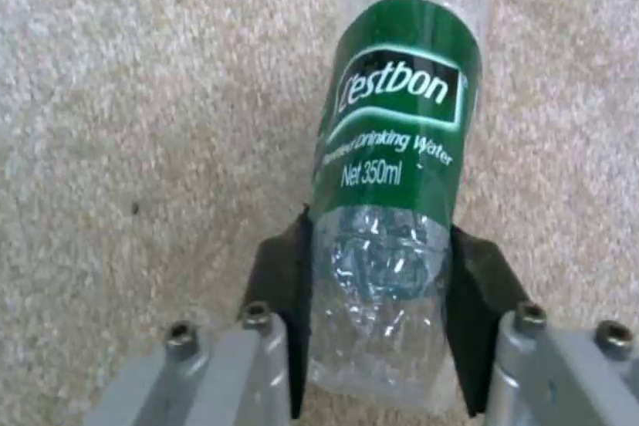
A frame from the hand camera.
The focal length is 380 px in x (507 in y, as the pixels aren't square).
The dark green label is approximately 0.05 m in width.
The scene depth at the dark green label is 0.11 m.
